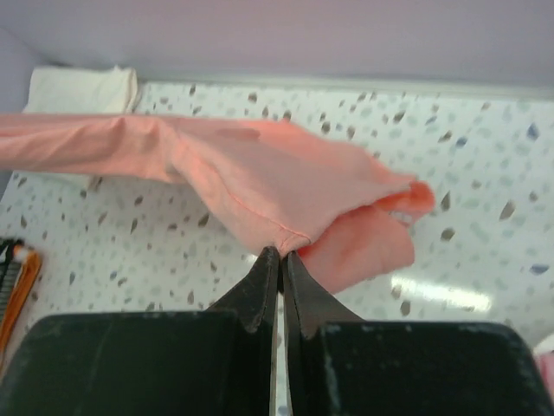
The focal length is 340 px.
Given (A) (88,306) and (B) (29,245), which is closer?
(A) (88,306)

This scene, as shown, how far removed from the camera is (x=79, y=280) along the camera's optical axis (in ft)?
1.955

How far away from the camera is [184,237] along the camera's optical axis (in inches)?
22.07

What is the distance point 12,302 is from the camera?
0.592 meters

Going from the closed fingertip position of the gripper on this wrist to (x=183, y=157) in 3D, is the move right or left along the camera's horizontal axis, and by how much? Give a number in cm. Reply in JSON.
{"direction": "left", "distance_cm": 5.8}

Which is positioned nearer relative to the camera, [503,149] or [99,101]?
[503,149]

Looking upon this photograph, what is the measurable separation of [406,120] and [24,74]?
80.7cm

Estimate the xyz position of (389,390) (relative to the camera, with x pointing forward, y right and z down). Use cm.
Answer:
(2.9, 0.9, 1.5)

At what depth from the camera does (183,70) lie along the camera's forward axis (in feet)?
2.138

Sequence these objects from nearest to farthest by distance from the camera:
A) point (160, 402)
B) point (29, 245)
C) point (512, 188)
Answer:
point (160, 402)
point (512, 188)
point (29, 245)

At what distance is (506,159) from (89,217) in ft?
2.257

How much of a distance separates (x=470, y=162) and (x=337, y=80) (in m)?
0.246

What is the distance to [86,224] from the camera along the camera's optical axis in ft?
2.048

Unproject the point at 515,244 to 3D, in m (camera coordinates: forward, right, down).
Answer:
(0.429, 0.295, 0.040)

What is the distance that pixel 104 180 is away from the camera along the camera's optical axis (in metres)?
0.639

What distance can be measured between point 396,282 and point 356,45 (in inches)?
13.48

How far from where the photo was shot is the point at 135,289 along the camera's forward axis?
560 mm

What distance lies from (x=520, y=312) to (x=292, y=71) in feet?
1.594

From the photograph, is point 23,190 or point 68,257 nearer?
point 68,257

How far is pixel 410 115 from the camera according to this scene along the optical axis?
51.0 centimetres

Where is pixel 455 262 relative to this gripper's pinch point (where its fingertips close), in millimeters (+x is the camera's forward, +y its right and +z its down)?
(294, 226, 46)

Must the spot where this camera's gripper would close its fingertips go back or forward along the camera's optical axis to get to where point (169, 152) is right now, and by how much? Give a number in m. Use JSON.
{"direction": "forward", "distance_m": 0.056}

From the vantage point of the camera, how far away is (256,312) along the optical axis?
78 mm

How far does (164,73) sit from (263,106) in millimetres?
237

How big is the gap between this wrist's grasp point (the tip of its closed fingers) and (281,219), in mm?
21

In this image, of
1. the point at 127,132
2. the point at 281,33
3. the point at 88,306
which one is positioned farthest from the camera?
the point at 88,306

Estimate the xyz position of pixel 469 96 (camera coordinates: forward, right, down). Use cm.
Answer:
(49.6, 27.3, -17.2)
